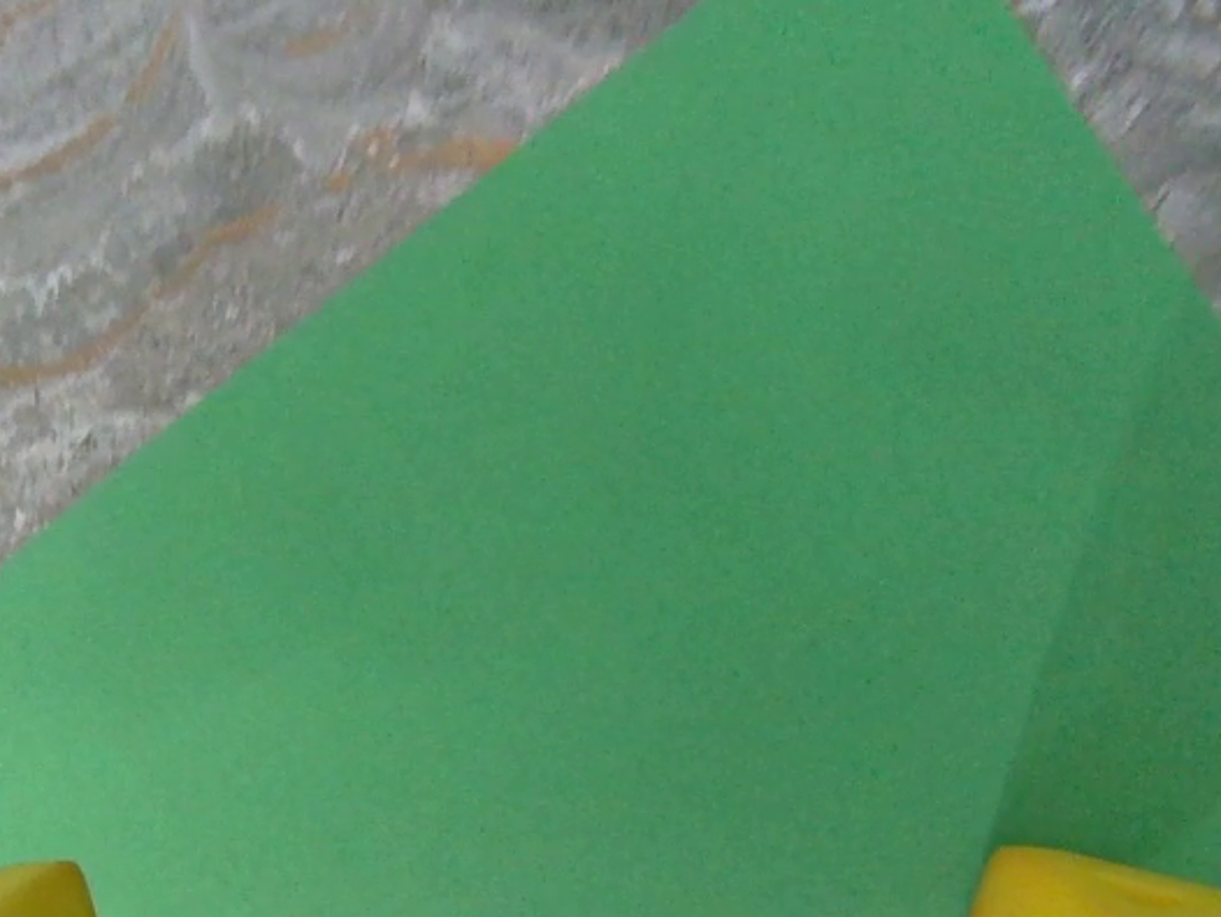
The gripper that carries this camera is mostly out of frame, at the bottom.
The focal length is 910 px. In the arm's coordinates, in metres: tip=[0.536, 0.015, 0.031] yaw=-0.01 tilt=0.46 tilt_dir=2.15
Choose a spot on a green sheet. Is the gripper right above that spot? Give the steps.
Green sheet: pixel (535, 713)
Going straight down, the gripper lands at: (567, 857)
Offset right in the image: about -0.003 m
Offset up in the image: about 0.017 m
Image right, in the arm's axes = (cos(yaw), sin(yaw)) = (cos(-0.01), sin(-0.01)) = (1.000, -0.010)
Image up, in the arm's axes = (-sin(yaw), cos(yaw)) = (0.010, 1.000)
Move = offset right * image right + offset up * image up = -0.003 * (1.000, -0.010) + 0.017 * (0.010, 1.000) = (-0.003, 0.017) m
Goal = tip + move = (0.536, 0.015) + (-0.003, 0.017) = (0.533, 0.032) m
Distance to move = sqrt((-0.003)^2 + 0.017^2) = 0.017 m
Lined up (within 0.02 m)? 0.017 < 0.02, so yes
